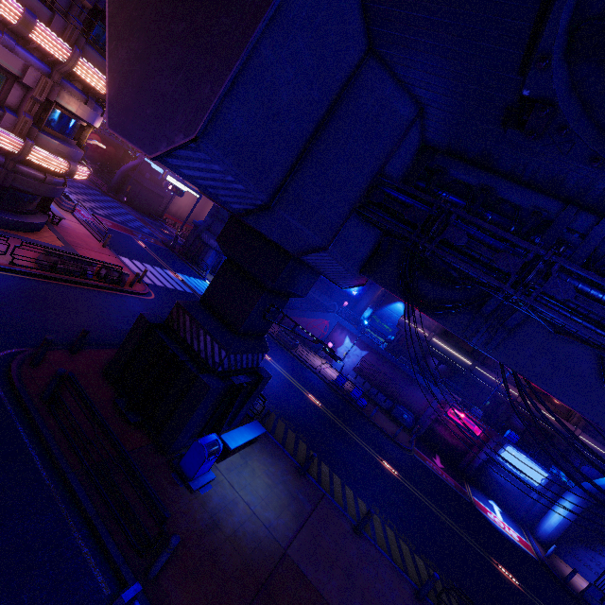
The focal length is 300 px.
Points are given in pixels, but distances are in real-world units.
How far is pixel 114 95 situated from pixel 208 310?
6532mm

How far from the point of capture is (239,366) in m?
11.1

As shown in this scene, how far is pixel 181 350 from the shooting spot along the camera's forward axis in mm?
10336

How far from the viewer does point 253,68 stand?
18.2 ft

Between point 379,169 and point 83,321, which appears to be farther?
point 83,321

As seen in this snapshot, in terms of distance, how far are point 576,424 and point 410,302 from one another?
30554 millimetres

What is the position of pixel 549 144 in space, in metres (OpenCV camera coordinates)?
(4.32, -2.76, 5.28)

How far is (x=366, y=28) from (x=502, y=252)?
6.18 m

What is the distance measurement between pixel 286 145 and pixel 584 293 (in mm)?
7590

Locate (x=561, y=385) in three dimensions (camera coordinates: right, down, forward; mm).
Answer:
(8140, 2604, 9523)

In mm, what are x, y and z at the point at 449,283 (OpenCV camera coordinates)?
(5121, -675, 10539)

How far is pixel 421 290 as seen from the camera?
11453 millimetres

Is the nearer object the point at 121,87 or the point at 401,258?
the point at 121,87

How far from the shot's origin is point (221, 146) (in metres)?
5.98

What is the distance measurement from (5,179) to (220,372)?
14.9 m

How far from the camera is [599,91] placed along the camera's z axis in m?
4.53

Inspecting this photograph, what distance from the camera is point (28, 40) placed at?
42.2 feet

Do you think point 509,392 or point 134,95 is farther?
point 509,392

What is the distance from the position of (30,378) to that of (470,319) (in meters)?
14.2

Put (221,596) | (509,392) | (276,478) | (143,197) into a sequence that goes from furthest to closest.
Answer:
1. (143,197)
2. (276,478)
3. (509,392)
4. (221,596)

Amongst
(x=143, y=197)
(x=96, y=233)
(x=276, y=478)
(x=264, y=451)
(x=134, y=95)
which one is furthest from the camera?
(x=143, y=197)

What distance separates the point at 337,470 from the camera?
49.5 ft

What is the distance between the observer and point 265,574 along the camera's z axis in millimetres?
8047
